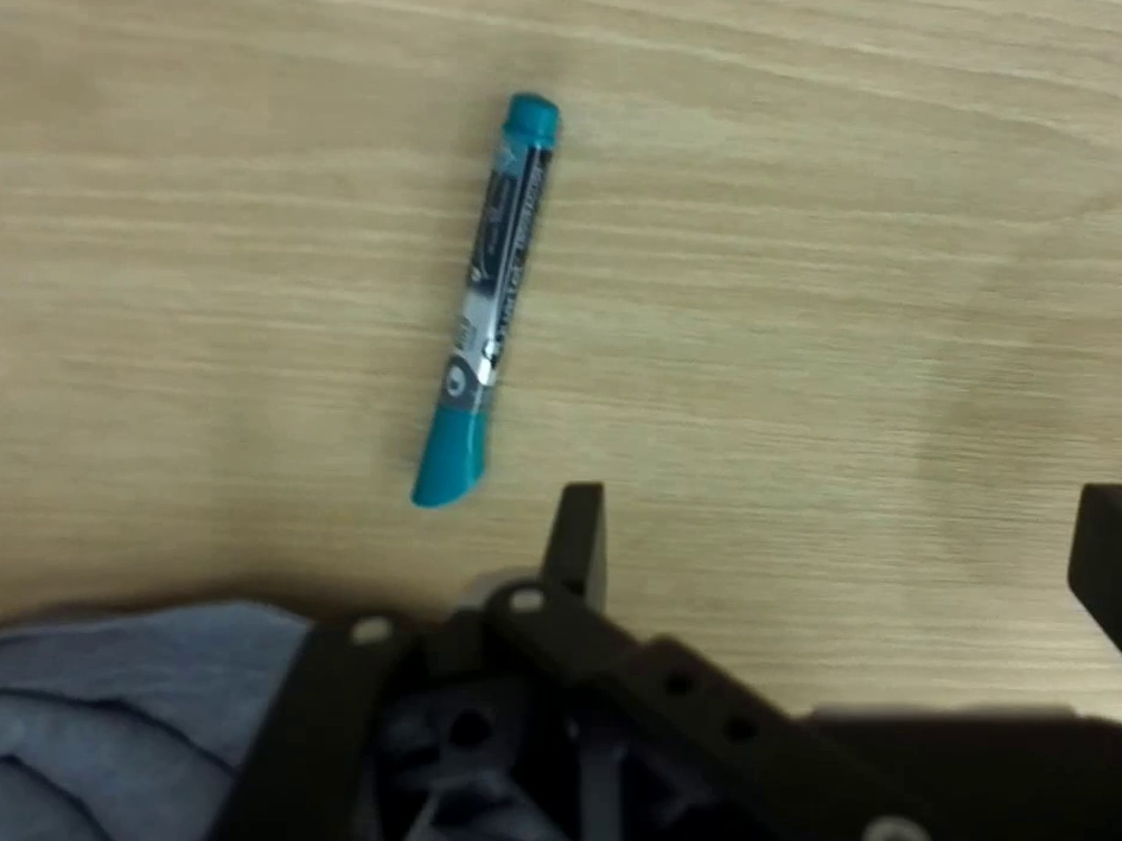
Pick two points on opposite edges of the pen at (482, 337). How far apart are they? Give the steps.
True span ≈ 13.1 cm
Opposite edges: (441, 506), (542, 97)
Span in pixels = √((542 − 441)² + (506 − 97)²) = 421 px
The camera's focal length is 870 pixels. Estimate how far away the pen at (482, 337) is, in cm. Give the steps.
Distance from the camera = focal length × true span / span in pixels = 870 × 13.1 / 421 = 27.1 cm
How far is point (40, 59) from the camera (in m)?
0.24
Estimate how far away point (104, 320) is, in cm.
27.4
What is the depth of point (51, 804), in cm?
31.0
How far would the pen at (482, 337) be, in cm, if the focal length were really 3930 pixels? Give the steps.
Distance from the camera = focal length × true span / span in pixels = 3930 × 13.1 / 421 = 122.3 cm
